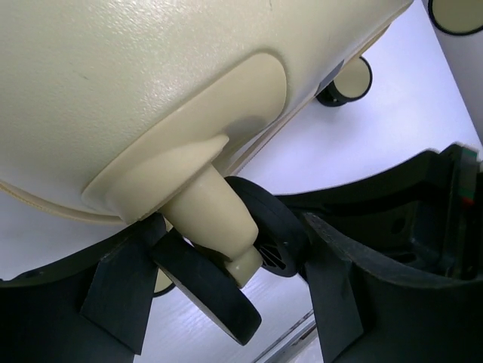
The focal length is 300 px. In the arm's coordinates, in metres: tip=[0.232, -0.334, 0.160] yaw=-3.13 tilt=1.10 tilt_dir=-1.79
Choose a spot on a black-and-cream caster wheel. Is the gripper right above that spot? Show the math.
Black-and-cream caster wheel: at (282, 242)
Going straight down, the gripper lands at: (232, 217)
Error right in the picture ≈ 0.011 m
Error up in the picture ≈ -0.012 m
Picture right, in the arm's axes = (cos(yaw), sin(yaw)) = (cos(-3.13), sin(-3.13)) = (-1.000, -0.012)
Picture up, in the arm's axes = (-sin(yaw), cos(yaw)) = (0.012, -1.000)
Move = error right · picture right + error up · picture up = 0.011 · (-1.000, -0.012) + (-0.012) · (0.012, -1.000) = (-0.011, 0.012) m
Target = tip + move = (0.232, -0.334) + (-0.011, 0.012) = (0.221, -0.322) m
Length of the move = √((-0.011)² + 0.012²) = 0.016 m
Lined up (within 0.02 m)? 0.016 < 0.02, so yes
